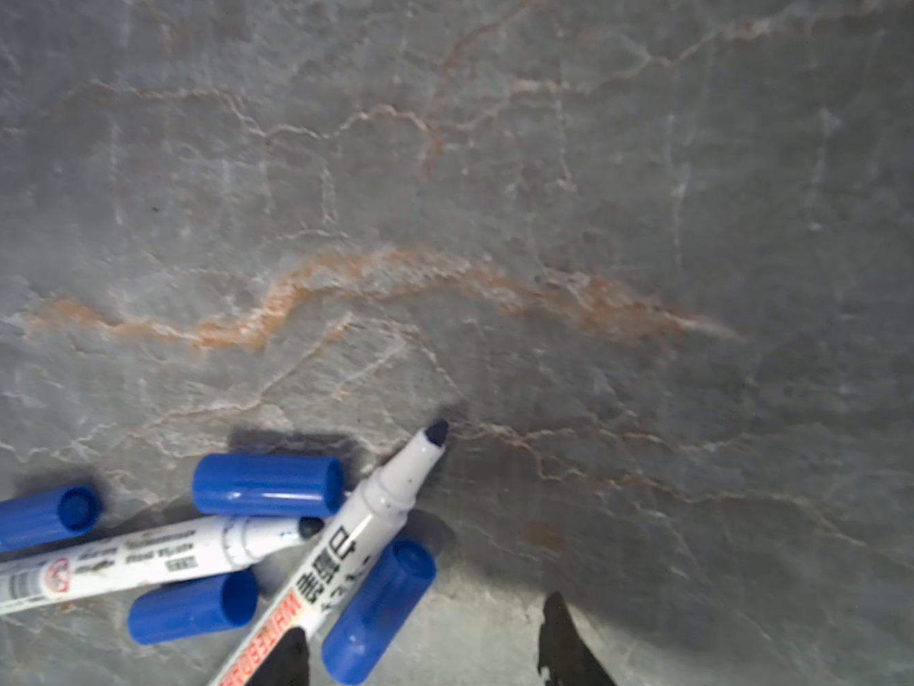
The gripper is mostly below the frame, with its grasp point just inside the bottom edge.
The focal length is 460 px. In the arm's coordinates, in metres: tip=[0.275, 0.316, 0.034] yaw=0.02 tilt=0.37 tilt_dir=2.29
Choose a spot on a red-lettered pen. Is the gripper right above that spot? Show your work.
Red-lettered pen: pixel (332, 563)
Going straight down, the gripper lands at: (445, 588)
Offset right in the image ≈ -0.023 m
Offset up in the image ≈ 0.011 m
Image right, in the arm's axes = (cos(yaw), sin(yaw)) = (cos(0.02), sin(0.02)) = (1.000, 0.020)
Image up, in the arm's axes = (-sin(yaw), cos(yaw)) = (-0.020, 1.000)
Move = offset right × image right + offset up × image up = -0.023 × (1.000, 0.020) + 0.011 × (-0.020, 1.000) = (-0.023, 0.011) m
Goal = tip + move = (0.275, 0.316) + (-0.023, 0.011) = (0.252, 0.327) m
Distance to move = √((-0.023)² + 0.011²) = 0.025 m
Lined up (within 0.02 m)? 0.025 ≥ 0.02, so no
